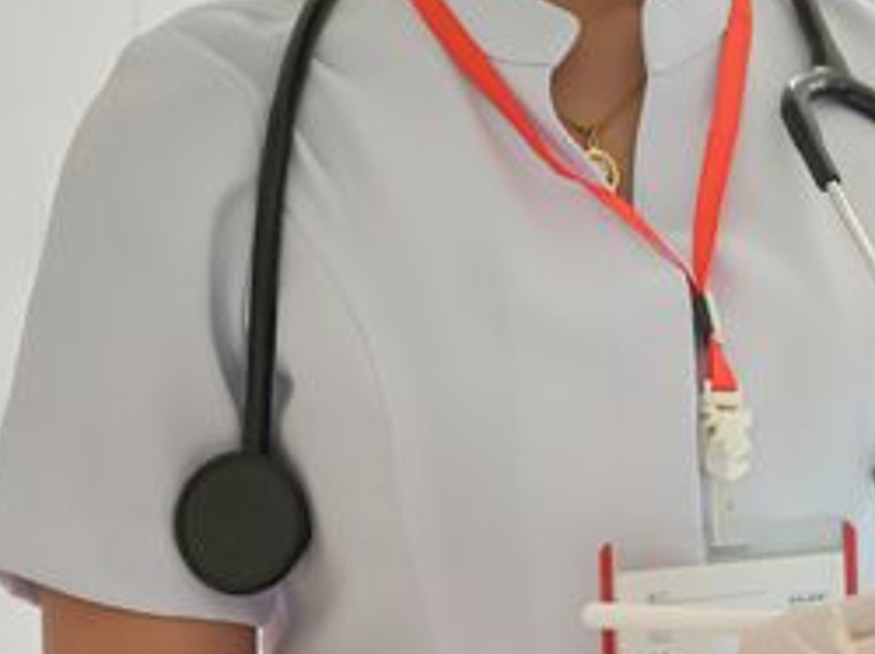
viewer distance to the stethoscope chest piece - 1.3 m
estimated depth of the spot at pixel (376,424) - 1.3 m
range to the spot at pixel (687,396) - 1.3 m
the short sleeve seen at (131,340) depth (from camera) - 1.3 m
